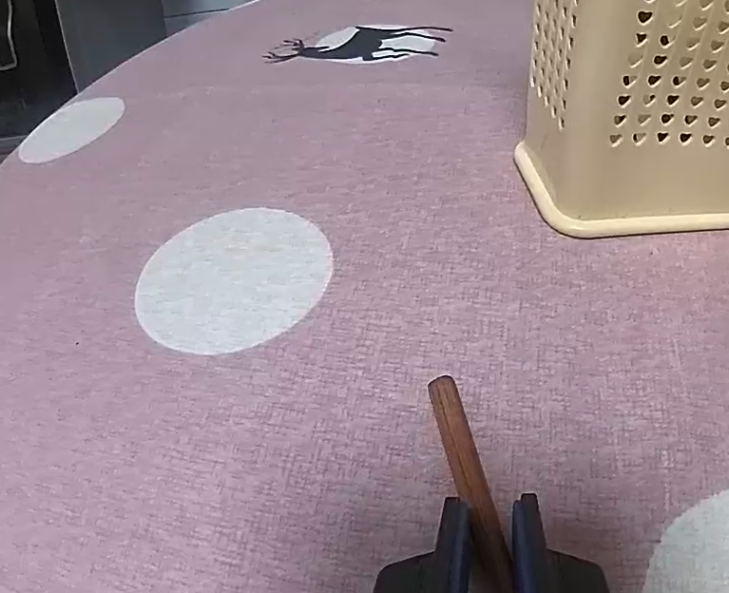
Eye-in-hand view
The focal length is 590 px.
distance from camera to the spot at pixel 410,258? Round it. 19 cm
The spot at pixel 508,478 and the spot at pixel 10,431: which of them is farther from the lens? the spot at pixel 10,431
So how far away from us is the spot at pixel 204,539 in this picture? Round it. 13 cm
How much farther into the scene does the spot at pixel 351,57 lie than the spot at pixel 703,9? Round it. 19 cm
